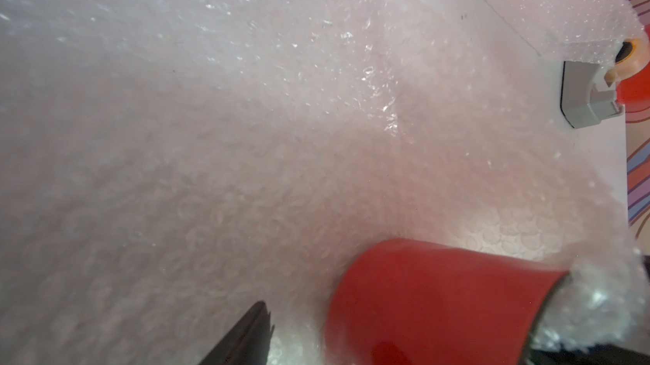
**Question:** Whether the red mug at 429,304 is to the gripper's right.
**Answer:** Yep.

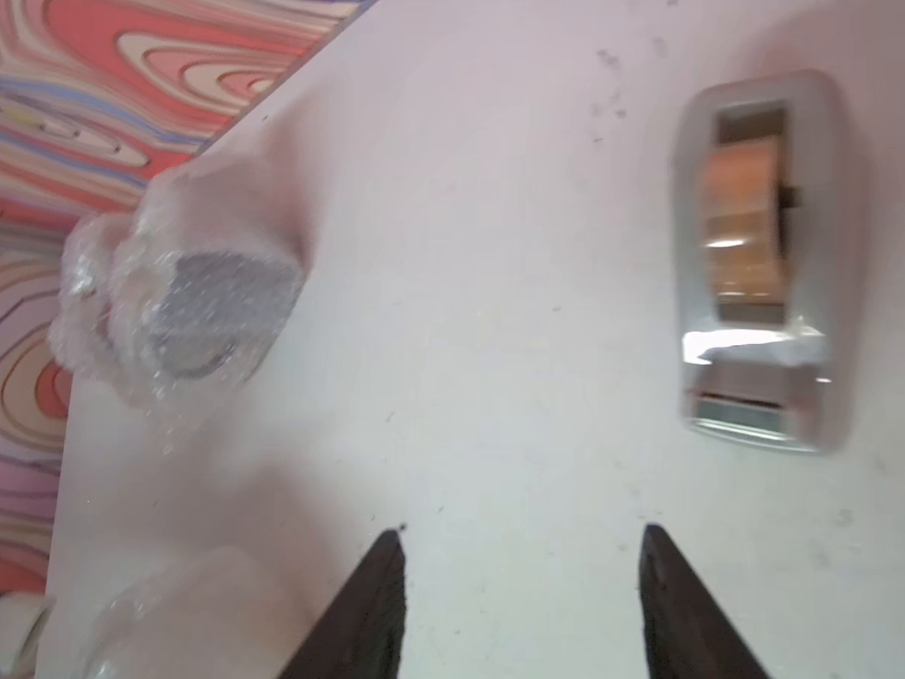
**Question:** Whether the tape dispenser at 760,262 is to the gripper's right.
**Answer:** Yep.

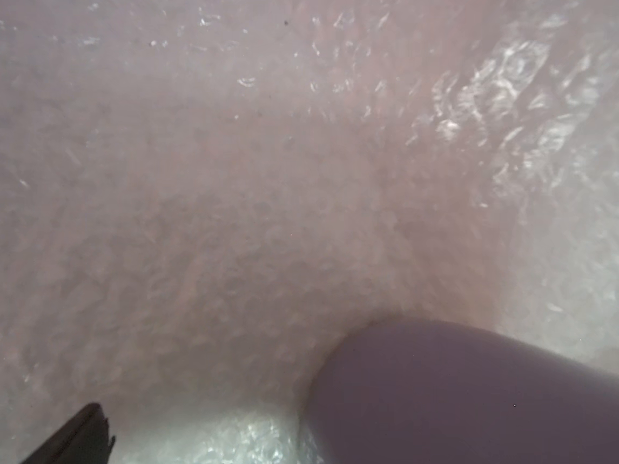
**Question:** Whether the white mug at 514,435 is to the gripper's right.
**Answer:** Yep.

